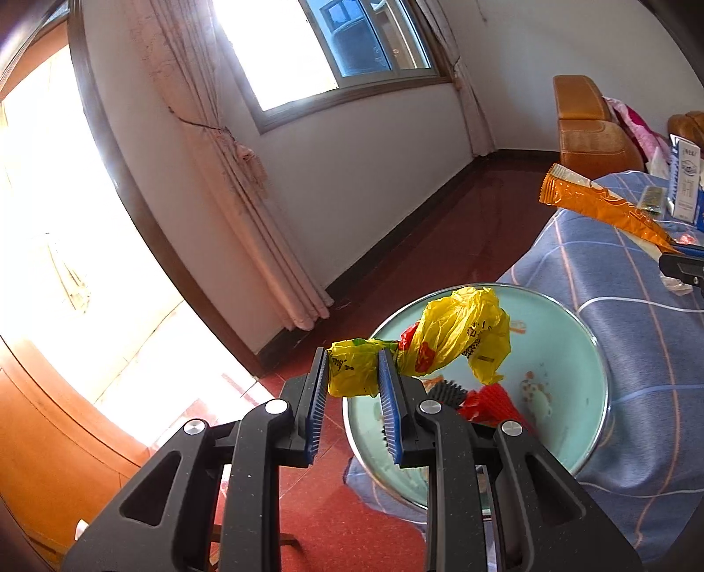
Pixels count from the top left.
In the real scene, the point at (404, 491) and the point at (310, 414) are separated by 12.1 cm, point to point.
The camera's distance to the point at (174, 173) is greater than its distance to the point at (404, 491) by 54.8 cm.
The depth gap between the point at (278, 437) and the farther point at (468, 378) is 26.6 cm.
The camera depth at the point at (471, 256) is 128.8 cm.
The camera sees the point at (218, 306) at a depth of 92.2 cm.
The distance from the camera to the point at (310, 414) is 7.7 cm.
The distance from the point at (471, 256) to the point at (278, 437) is 139.0 cm.
